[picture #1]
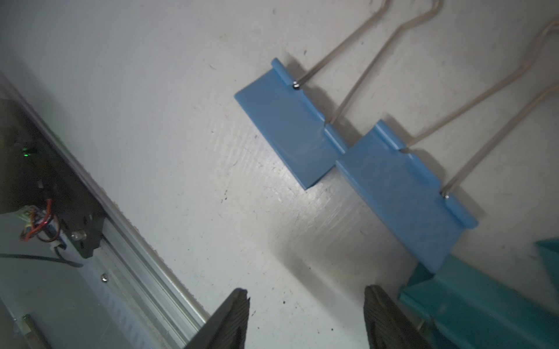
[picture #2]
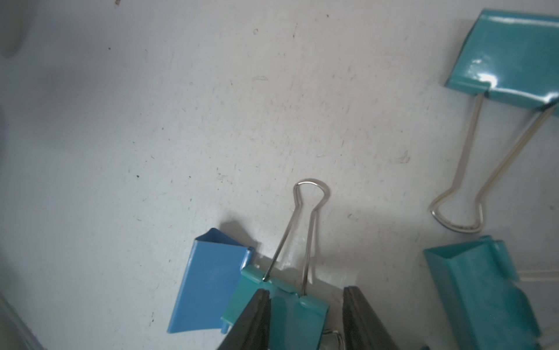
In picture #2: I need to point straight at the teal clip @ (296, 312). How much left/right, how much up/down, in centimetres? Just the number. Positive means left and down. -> (0.0, 0.6)
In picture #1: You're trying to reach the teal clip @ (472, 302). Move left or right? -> right
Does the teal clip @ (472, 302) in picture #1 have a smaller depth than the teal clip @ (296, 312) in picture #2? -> Yep
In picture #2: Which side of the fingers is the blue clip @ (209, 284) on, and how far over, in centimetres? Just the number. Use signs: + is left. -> 4.6
